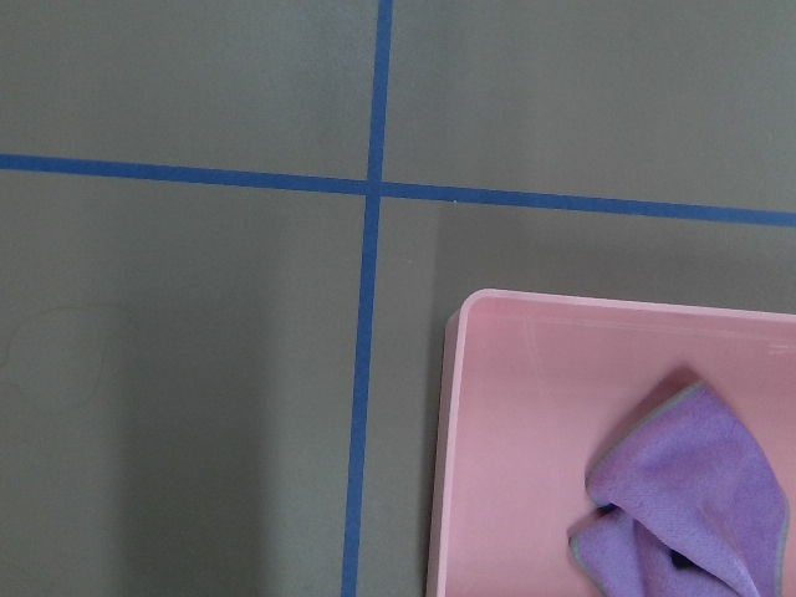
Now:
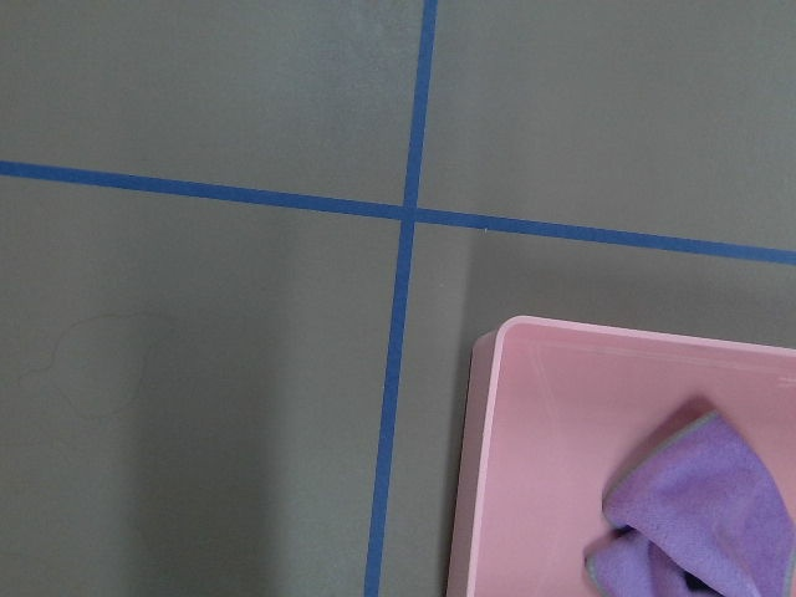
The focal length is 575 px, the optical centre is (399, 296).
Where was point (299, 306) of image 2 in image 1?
[262, 289]
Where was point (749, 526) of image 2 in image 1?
[738, 499]
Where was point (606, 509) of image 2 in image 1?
[589, 487]
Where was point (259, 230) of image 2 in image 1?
[217, 212]
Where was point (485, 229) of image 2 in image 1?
[455, 201]
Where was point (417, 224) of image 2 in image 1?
[383, 199]
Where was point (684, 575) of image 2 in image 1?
[670, 553]
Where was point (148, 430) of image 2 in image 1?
[111, 424]
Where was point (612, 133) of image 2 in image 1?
[585, 95]
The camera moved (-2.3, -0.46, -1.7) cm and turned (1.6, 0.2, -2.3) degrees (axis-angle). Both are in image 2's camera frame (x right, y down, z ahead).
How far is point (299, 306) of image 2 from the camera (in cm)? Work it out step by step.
Match in image 1: (262, 289)
Lens distortion: small
Corrected for the turn = (262, 289) rotated by (-1.6, -0.2, 2.3) degrees = (260, 300)
Shift in x = 260 - 299 = -39 px
Pixels from centre = 260 - 399 = -139 px
Depth = (focal length · move right - pixels from centre · move ahead) / shift = (575 · (-2.3) - (-139) · (-1.7)) / (-39) = (-1322.5 - 236.3) / (-39) = -1558.8 / (-39) = 40.0 cm
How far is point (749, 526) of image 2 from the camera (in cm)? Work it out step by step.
Match in image 1: (738, 499)
Lens distortion: small
Corrected for the turn = (738, 499) rotated by (-1.6, -0.2, 2.3) degrees = (730, 530)
Shift in x = 730 - 749 = -19 px
Pixels from centre = 730 - 399 = 331 px
Depth = (focal length · move right - pixels from centre · move ahead) / shift = (575 · (-2.3) - 331 · (-1.7)) / (-19) = (-1322.5 - (-562.7)) / (-19) = -759.8 / (-19) = 40.0 cm
